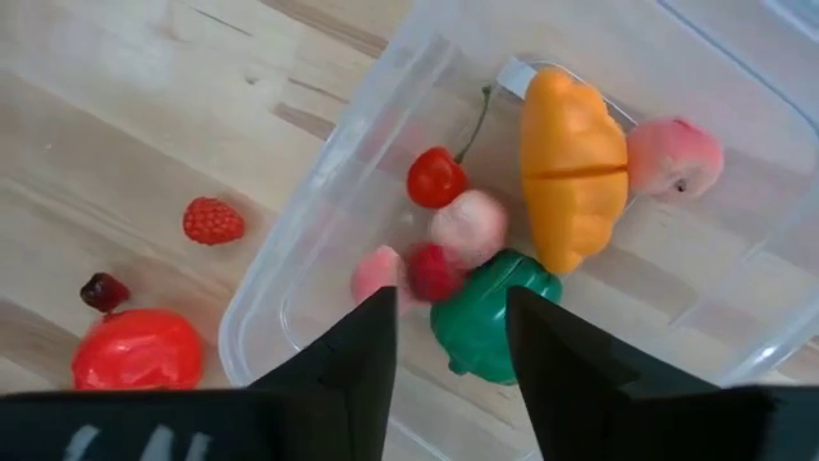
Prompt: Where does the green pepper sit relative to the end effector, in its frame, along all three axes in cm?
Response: 1.8 cm right / 3.1 cm down / 4.3 cm forward.

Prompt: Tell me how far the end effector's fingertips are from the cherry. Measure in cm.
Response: 6.8 cm.

